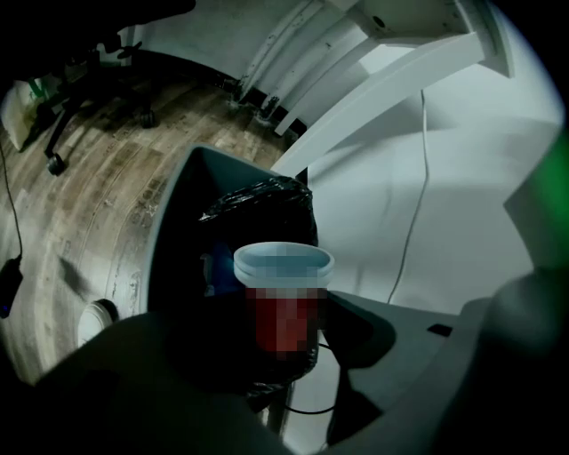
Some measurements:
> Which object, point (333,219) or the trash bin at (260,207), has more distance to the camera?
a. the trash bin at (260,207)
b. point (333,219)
b. point (333,219)
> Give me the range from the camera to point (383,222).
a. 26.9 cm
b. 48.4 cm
a. 26.9 cm
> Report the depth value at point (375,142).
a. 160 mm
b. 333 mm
b. 333 mm
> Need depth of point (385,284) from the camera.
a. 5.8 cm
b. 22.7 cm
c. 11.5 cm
b. 22.7 cm
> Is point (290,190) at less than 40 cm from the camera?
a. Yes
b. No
a. Yes
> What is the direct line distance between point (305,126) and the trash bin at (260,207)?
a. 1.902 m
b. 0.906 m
b. 0.906 m
